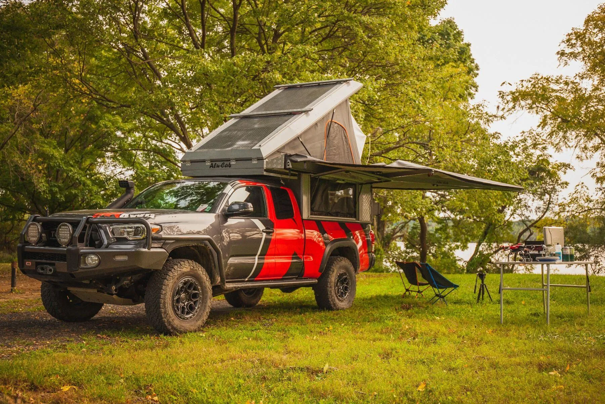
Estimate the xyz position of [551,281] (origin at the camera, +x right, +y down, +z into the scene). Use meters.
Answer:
(5.83, 1.87, 15.04)

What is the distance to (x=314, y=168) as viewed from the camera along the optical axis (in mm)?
9883

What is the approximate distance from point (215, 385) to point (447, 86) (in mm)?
19461

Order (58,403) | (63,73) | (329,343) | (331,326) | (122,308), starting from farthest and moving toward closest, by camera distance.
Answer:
1. (63,73)
2. (122,308)
3. (331,326)
4. (329,343)
5. (58,403)

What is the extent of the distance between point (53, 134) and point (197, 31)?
877 cm

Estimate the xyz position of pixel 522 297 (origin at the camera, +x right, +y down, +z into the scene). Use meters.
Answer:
(4.21, 1.83, 12.30)

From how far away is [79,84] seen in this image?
1873 centimetres

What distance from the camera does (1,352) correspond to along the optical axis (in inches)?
255

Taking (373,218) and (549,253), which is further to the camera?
(373,218)

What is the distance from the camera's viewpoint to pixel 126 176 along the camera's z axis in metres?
24.5

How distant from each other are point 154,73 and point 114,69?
1.35m

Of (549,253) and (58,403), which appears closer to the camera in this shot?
(58,403)

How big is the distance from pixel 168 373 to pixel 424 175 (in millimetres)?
5860

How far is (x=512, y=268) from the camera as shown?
103 feet

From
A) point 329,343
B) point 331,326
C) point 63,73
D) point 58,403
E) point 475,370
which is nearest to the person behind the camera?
point 58,403

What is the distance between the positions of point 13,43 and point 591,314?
13333 millimetres

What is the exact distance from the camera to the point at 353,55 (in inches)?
711

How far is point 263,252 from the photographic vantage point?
357 inches

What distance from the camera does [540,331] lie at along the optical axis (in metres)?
8.12

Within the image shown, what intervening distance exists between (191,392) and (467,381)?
2.33m

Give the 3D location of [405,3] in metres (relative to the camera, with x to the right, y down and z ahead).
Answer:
(2.88, -5.54, 17.95)

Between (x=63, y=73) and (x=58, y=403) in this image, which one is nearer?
(x=58, y=403)

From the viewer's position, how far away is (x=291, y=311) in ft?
34.8
